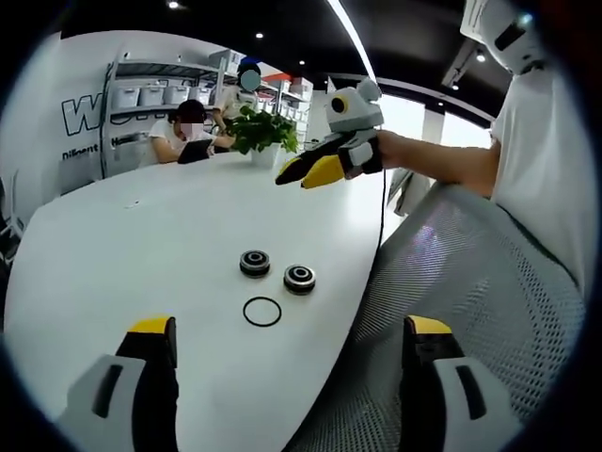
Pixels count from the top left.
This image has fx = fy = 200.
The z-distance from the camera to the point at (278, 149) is 93 cm.
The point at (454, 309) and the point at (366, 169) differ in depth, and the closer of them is the point at (454, 309).
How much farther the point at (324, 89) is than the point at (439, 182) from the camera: 428 cm.
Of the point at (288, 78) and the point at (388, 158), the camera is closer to the point at (388, 158).
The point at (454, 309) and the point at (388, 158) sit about 23 cm from each other.
